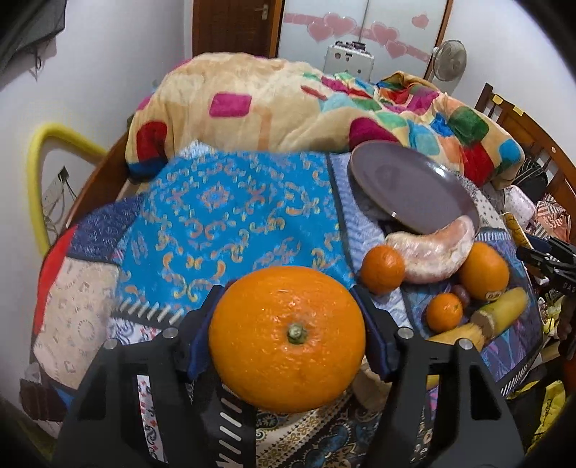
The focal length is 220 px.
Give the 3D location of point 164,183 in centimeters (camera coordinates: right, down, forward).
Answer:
(-14.5, -5.7, 22.4)

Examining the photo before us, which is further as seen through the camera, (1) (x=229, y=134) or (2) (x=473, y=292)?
(1) (x=229, y=134)

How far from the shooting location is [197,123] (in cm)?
42.5

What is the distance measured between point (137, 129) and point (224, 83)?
0.25 m

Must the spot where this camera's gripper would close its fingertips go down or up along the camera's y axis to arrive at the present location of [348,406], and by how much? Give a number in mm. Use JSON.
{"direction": "down", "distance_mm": 78}

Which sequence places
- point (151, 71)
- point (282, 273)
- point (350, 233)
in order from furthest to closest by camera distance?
point (151, 71)
point (350, 233)
point (282, 273)

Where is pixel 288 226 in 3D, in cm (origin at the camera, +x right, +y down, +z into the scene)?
(0.0, -0.5, 19.0)

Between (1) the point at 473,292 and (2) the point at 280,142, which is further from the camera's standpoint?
(2) the point at 280,142

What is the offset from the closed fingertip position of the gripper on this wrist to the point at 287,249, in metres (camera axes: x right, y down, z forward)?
(-0.001, -0.020, 0.051)

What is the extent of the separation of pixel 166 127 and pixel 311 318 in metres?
0.55

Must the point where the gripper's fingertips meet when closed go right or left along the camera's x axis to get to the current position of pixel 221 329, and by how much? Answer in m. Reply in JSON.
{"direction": "left", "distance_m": 0.024}

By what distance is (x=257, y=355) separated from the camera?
64 millimetres

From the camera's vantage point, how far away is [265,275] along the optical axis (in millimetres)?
84

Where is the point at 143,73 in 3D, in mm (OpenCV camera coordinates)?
(-1140, -1232, 1103)

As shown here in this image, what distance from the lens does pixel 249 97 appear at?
0.43 metres

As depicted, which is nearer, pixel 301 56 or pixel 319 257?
pixel 319 257

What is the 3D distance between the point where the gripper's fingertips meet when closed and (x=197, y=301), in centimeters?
6.9

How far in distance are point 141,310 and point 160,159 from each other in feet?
1.50

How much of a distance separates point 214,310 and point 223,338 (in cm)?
1.6

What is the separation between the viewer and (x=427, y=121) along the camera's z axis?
0.64m

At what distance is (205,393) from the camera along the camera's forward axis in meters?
0.10

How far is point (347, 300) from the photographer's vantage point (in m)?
0.08

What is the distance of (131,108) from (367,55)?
5.756 ft

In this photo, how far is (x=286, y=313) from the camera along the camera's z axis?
7.1 centimetres

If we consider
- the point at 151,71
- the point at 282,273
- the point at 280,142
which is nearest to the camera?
the point at 282,273

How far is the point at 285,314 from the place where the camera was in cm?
7.1

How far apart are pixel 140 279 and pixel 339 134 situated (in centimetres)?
41.0
